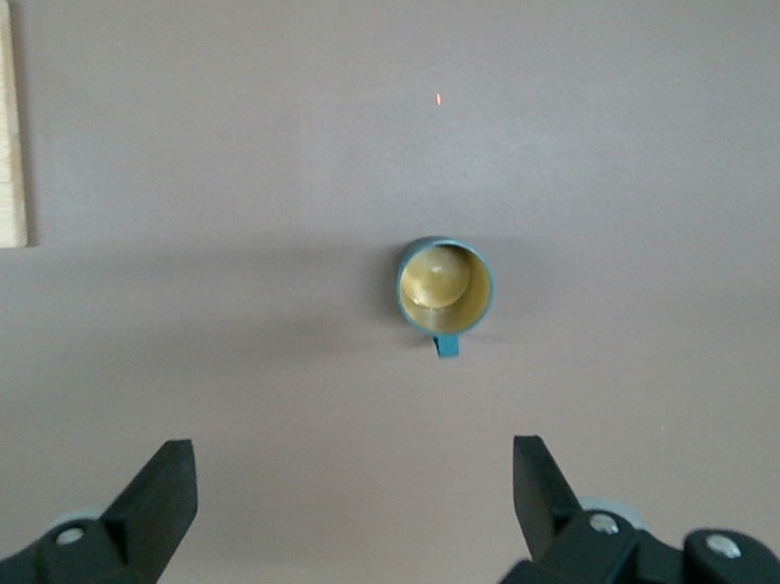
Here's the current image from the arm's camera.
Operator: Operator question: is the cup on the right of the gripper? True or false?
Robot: true
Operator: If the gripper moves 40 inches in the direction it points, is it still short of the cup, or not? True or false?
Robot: false
